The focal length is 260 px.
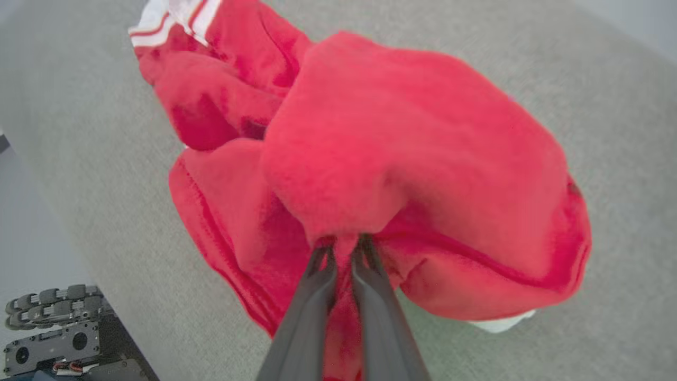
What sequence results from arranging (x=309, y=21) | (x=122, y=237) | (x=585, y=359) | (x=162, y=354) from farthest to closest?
(x=309, y=21) > (x=122, y=237) > (x=162, y=354) > (x=585, y=359)

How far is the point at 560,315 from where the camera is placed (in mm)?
153

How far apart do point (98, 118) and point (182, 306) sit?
0.593 ft

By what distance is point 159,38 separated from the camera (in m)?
0.213

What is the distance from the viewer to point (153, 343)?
178 millimetres

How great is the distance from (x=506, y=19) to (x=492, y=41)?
3.3 centimetres

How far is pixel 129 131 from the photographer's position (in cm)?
21.5

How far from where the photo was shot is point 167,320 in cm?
18.0

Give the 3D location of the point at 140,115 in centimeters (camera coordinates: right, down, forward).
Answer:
(-16.6, -6.2, 21.7)

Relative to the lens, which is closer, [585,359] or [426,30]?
[585,359]

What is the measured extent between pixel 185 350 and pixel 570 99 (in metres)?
0.330

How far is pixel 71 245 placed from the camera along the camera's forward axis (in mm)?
205

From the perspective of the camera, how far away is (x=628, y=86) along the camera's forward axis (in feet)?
0.658

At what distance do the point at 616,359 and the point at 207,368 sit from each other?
0.822 ft

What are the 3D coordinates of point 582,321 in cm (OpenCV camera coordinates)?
(14.5, 7.9, 15.1)

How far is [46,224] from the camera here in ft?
0.697

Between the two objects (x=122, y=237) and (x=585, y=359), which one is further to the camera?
(x=122, y=237)

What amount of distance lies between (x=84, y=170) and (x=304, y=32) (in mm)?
220

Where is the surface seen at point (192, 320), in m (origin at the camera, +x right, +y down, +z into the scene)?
(-0.099, 0.089, 0.177)

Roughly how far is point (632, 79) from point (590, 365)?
221 mm

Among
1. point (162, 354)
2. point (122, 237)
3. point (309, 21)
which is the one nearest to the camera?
point (162, 354)

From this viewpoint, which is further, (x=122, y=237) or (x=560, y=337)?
(x=122, y=237)

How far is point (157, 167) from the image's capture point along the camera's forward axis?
0.669ft
